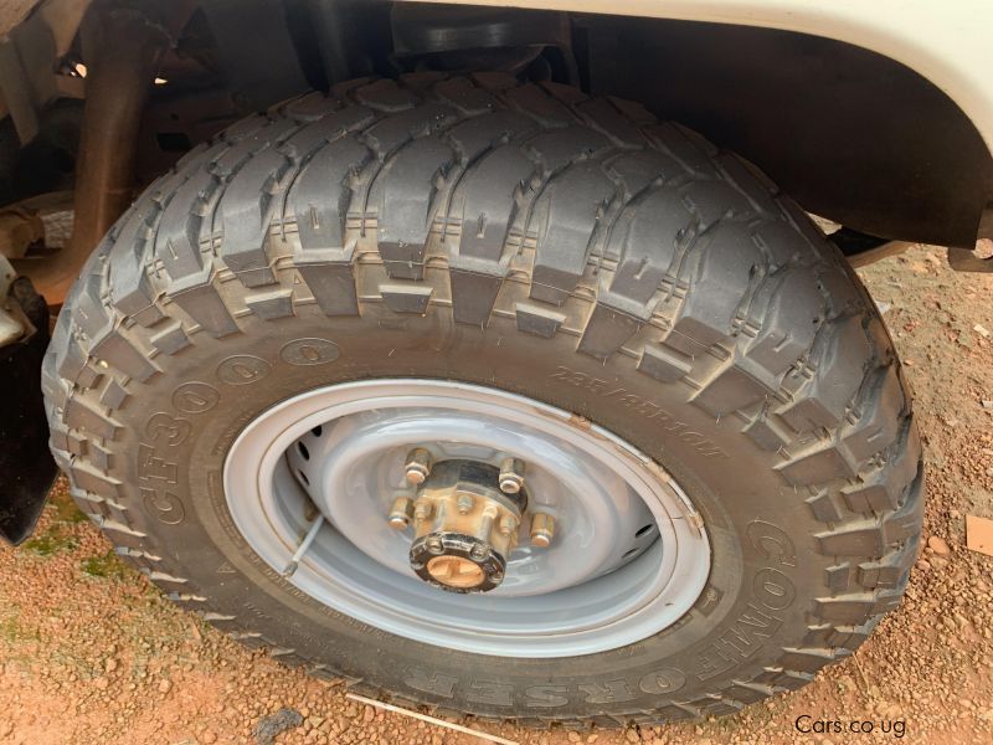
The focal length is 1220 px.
Query: Length of the white steel wheel rim?
Result: About 18.6 inches, I think.
Query: Could you tell me the width of the rusty metal part at pixel (464, 527)?
Result: Somewhere near 4.7 inches.
Query: Depth reading at the white steel wheel rim?
Result: I'd estimate 42.4 inches.
Query: Let me know the depth of the off-road tire.
Result: Roughly 37.4 inches from the viewpoint.
Query: From the rusty metal part at pixel (464, 527), how far is the white steel wheel rim at pixel (469, 431)?
Result: Looks like 4.3 inches.
